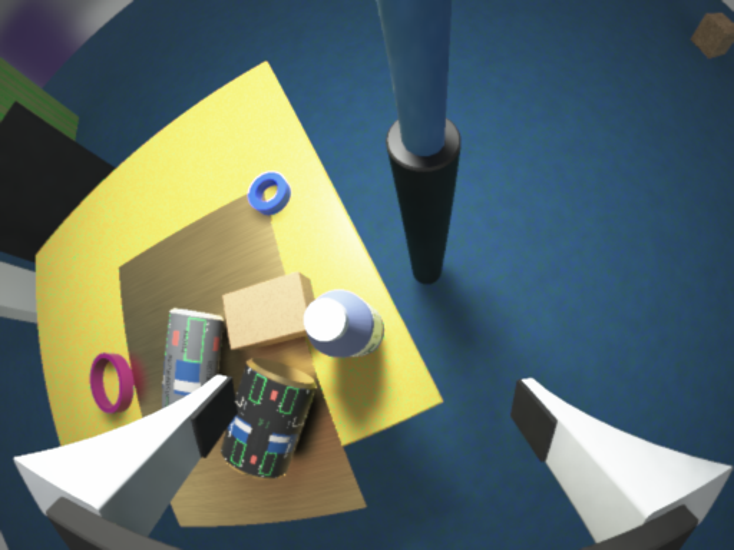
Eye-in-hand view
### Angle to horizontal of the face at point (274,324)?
0°.

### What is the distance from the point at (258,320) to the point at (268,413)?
4 inches.

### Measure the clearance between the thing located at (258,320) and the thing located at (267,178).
4 inches.

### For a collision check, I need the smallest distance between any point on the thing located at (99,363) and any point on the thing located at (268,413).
8 inches.

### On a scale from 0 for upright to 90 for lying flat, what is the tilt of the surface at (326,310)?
90°.

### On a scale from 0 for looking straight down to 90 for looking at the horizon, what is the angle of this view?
16°.

